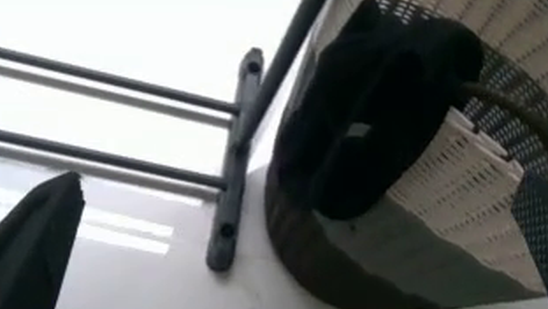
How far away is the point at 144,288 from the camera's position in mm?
821

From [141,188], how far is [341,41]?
1.618 feet

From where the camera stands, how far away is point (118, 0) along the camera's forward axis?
3.409 feet

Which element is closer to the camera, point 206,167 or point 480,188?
point 480,188

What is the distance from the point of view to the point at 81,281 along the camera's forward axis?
0.796 meters

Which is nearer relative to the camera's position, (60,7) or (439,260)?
(439,260)

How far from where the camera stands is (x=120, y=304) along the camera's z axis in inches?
31.49

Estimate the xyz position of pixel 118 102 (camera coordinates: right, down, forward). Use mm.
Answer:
(-257, -85, 947)

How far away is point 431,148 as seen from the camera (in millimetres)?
550

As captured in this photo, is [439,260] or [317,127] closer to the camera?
[317,127]

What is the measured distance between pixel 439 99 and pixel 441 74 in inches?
0.86

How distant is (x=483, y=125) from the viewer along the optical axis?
0.899 m

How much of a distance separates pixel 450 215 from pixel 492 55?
319mm

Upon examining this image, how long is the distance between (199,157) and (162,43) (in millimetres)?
229

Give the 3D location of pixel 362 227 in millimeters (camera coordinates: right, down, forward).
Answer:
(107, 89, 694)

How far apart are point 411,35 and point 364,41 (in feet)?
0.135

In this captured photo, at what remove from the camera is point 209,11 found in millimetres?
1092

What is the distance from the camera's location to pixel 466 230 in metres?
0.603

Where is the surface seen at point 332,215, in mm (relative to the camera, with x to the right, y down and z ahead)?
(59, 62, 581)

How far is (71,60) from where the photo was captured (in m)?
0.957

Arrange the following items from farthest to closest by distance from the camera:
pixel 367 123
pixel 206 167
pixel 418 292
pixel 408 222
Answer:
pixel 206 167 > pixel 418 292 > pixel 408 222 > pixel 367 123

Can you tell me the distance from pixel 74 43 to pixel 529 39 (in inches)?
27.63

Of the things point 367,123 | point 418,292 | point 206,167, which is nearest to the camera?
point 367,123
